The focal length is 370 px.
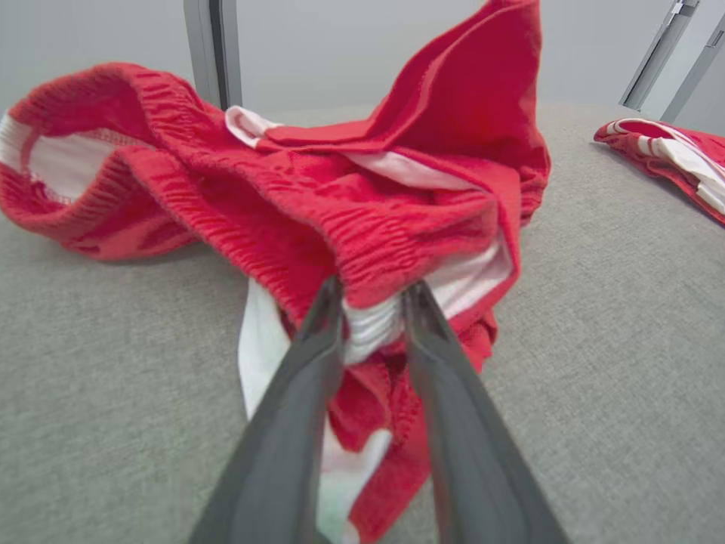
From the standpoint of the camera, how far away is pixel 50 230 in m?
0.14

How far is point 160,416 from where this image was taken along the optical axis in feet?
0.38

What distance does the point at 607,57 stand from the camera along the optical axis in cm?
79.8

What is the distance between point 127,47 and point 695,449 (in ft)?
2.11

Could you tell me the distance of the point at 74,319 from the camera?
13.7cm

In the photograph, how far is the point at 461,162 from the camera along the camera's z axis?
0.15 metres

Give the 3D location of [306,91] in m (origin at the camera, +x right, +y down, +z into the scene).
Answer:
(-0.092, -0.299, 0.602)

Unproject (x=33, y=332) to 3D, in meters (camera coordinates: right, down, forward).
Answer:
(-0.116, 0.021, 0.132)

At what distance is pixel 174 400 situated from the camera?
0.12 m

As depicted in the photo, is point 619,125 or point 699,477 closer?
point 699,477

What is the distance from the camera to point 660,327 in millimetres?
166

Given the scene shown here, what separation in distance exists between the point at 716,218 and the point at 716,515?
0.23 meters

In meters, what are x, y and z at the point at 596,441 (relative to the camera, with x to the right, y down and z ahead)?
(0.084, 0.061, 0.127)

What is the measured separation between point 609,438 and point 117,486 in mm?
158

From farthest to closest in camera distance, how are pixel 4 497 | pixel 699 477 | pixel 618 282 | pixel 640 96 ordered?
pixel 640 96, pixel 618 282, pixel 699 477, pixel 4 497

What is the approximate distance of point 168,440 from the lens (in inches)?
4.42

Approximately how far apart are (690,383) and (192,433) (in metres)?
0.20

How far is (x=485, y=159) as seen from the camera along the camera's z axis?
0.16 meters

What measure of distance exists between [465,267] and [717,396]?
0.14m

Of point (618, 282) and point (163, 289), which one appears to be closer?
point (163, 289)

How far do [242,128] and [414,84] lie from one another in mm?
76

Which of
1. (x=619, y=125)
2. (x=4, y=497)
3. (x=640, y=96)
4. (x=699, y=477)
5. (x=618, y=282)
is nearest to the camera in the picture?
(x=4, y=497)

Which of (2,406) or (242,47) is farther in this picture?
(242,47)
